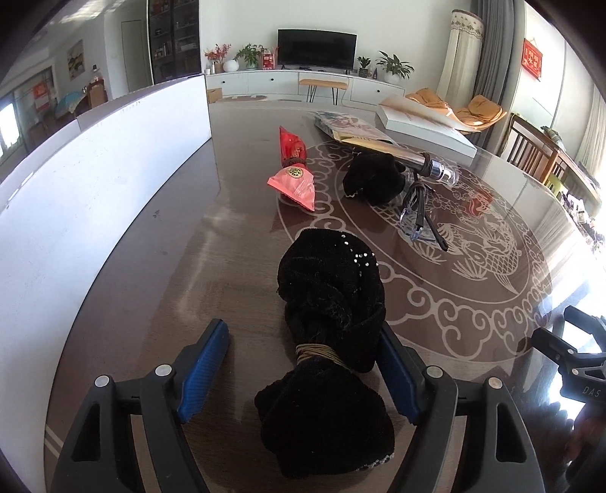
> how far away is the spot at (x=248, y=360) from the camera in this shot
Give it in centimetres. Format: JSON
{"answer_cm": 11.5}
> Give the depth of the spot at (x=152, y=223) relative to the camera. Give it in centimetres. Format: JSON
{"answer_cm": 17.8}
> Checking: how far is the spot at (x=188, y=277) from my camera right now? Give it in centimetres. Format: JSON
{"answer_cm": 14.6}
